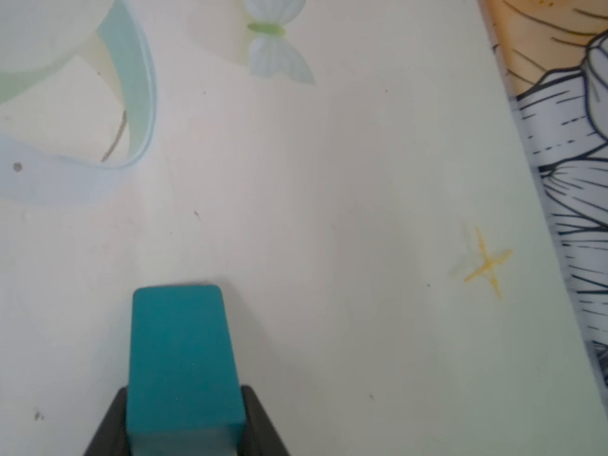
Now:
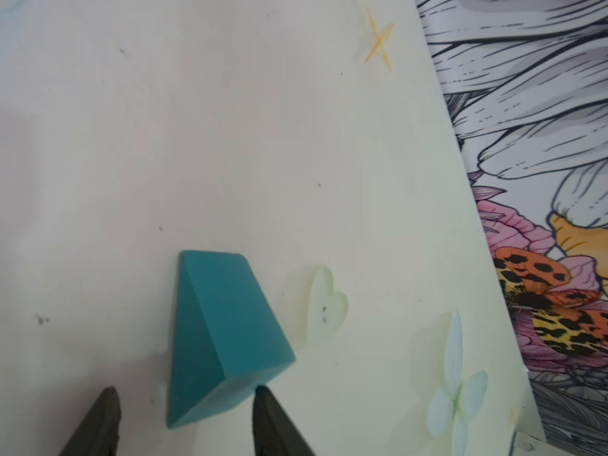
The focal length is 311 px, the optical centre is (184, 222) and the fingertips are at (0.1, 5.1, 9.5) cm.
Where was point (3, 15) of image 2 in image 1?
[114, 169]
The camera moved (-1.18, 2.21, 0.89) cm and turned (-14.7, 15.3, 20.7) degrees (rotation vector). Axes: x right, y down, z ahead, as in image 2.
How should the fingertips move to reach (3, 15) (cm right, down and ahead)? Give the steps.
Same point in image 1: (114, 169)
Lens distortion: small
Corrected for the turn = (114, 169) rotated by (14.7, -15.3, -20.7) degrees = (-23, 123)
Parallax in y = 123 - 15 = 108 px
Pixels from centre = 123 - 222 = -99 px
Depth = (focal length * move down - pixels from centre * move ahead) / parallax = (311 * 2.21 - (-99) * 0.89) / 108 = (687.31 - (-88.11)) / 108 = 775.42 / 108 = 7.2 cm
Right of the camera ~ -4.2 cm
Down from the camera ~ -4.5 cm
From the fingertips = (right, down, depth) - fingertips = (-4.2, -4.5, 7.2) - (0.1, 5.1, 9.5) = (-4.3, -9.6, -2.3) cm
Is that point where the fingertips would close? no
